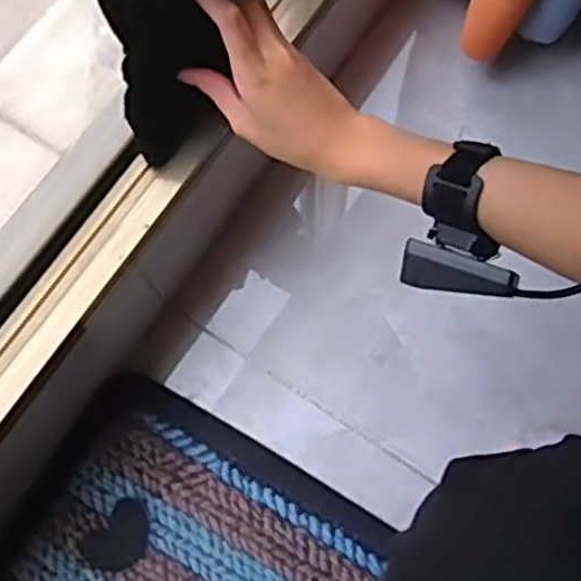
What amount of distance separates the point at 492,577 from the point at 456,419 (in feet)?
1.150

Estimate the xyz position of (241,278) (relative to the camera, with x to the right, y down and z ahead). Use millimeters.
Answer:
(-42, -12, 702)

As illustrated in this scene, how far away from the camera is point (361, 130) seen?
0.487 meters

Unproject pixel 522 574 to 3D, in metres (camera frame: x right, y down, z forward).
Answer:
(0.089, 0.107, 0.309)

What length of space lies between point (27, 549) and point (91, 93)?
0.355 m

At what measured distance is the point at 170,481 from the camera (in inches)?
25.87

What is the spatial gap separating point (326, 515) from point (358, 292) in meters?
0.182

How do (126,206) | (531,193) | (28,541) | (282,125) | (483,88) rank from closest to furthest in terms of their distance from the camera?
(531,193), (282,125), (126,206), (28,541), (483,88)

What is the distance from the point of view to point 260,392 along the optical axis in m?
0.672

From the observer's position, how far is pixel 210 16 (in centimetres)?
44.5

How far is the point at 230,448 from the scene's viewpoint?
0.661 m

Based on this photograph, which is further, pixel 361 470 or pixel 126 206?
pixel 361 470

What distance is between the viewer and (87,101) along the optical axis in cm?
56.7

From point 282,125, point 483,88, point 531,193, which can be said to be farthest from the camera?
point 483,88

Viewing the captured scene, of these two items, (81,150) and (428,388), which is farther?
(428,388)

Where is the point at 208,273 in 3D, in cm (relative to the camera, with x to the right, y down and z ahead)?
(-7.0, -1.6, 68.3)

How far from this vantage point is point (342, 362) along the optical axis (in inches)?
26.46

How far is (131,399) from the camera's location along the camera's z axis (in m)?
0.662

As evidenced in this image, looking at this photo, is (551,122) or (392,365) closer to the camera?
(392,365)

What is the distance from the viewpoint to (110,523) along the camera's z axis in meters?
0.654

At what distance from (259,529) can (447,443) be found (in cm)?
16.3

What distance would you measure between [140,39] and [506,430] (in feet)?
1.381

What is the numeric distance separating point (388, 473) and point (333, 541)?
6.7 centimetres
